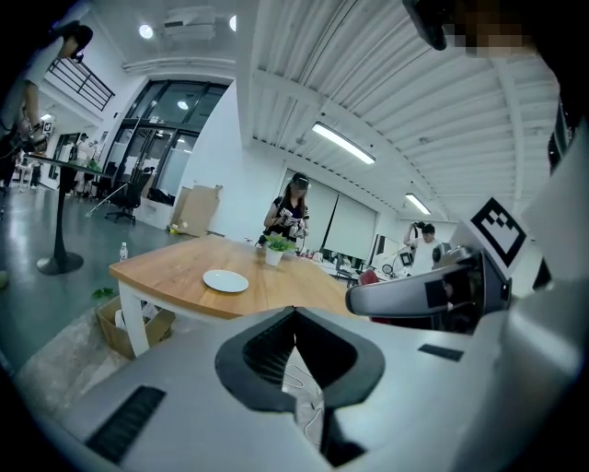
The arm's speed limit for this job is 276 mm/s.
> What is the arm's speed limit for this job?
The arm's speed limit is 276 mm/s.
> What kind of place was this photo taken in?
It was taken indoors in a large workshop or office-like room with a high white ceiling.
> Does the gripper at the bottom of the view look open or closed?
The gripper looks partly open, with a gap between its dark fingers.
> Find the depth of the plate located at x=225, y=279. Report lengths in metres.
0.45
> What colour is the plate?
The plate is white.
